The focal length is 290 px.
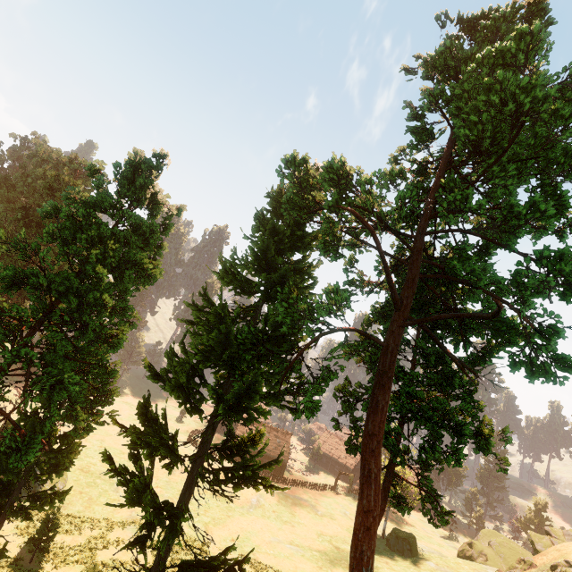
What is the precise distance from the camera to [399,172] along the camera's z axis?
17.0 m

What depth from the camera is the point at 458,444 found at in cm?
1578

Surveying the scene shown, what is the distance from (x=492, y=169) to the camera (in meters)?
12.4

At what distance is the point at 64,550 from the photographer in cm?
2300

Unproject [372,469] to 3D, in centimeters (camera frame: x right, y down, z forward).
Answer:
(330, 703, 1095)

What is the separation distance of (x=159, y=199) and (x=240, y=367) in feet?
32.0

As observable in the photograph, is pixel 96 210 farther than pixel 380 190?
No

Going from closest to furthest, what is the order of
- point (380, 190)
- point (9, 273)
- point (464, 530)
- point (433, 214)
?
point (9, 273), point (433, 214), point (380, 190), point (464, 530)

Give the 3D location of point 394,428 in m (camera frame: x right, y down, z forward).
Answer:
(6.83, 8.97, 18.00)

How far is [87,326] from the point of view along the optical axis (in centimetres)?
1159

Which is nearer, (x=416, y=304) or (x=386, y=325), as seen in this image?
(x=416, y=304)

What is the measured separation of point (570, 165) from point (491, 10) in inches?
541

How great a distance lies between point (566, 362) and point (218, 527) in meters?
37.4

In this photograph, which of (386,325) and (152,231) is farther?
(386,325)

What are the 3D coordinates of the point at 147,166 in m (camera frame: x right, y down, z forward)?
(-6.50, -5.58, 13.38)

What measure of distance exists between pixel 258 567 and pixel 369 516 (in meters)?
26.7

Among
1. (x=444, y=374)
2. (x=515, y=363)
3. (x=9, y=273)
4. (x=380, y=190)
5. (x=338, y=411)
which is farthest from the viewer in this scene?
(x=338, y=411)

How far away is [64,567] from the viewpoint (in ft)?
70.5

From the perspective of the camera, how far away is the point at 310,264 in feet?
70.2

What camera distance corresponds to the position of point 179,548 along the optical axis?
27188mm

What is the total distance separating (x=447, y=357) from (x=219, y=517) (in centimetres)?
3416

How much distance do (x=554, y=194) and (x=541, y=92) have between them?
20.4 feet

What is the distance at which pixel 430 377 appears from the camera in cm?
1800
